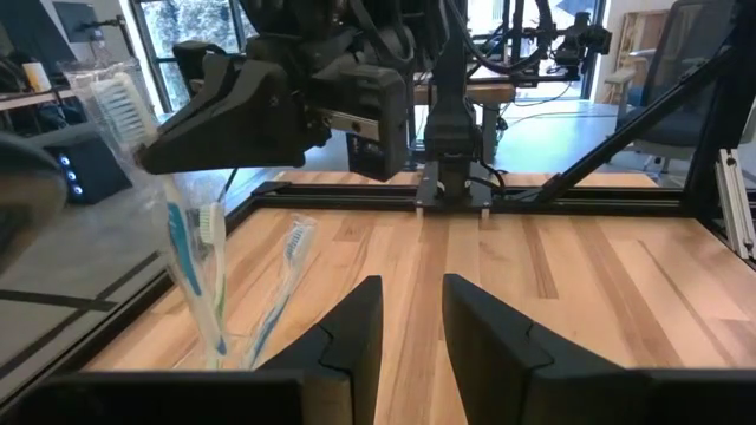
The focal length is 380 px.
Q1. What is the depth value of the plastic-wrapped toothbrush seen at (302, 229)?
A1. Close to 290 millimetres.

Q2. Relative to the TCP, is the plastic-wrapped toothbrush seen at (302, 229) off to the right?
A2. No.

